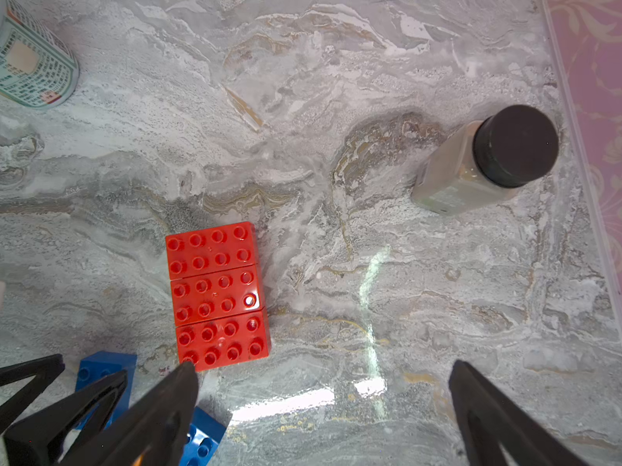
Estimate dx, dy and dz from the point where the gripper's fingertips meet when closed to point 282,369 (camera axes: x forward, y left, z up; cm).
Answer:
(13.7, 2.9, -6.3)

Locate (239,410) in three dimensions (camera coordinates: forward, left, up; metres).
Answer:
(0.230, 0.061, -0.142)

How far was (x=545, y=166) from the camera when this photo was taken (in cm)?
14.1

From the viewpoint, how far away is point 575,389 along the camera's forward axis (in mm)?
234

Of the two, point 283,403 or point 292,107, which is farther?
point 292,107

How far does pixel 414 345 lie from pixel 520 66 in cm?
28.5

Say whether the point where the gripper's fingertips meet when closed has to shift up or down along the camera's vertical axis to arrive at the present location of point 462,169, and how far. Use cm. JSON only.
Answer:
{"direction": "up", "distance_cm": 8.6}

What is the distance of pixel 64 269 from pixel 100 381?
106 mm

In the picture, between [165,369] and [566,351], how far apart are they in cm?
36.4

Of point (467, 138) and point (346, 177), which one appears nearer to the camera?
point (467, 138)

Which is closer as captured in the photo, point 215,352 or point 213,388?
point 215,352

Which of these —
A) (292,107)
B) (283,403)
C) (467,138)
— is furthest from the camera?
(292,107)

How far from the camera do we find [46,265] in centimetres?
23.7

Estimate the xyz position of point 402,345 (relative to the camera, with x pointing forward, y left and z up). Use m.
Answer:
(0.236, -0.084, -0.095)

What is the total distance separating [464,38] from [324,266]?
0.860 feet

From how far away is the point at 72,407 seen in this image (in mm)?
163

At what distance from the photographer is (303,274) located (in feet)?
0.787

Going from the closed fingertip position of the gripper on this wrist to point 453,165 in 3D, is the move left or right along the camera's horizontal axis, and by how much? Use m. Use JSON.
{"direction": "right", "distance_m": 0.091}

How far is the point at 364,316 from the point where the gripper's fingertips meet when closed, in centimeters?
15.0

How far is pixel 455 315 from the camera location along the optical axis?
9.38 inches

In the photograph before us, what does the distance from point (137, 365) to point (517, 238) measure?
0.363 metres

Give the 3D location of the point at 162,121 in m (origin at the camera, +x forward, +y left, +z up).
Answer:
(0.249, 0.138, 0.098)

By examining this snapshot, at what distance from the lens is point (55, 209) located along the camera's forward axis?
241 millimetres

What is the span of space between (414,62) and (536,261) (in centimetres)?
21.8

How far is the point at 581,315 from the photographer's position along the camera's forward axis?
0.239m

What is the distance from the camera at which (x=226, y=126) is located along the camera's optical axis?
9.84 inches

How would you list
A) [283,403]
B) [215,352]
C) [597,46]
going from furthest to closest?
1. [597,46]
2. [283,403]
3. [215,352]
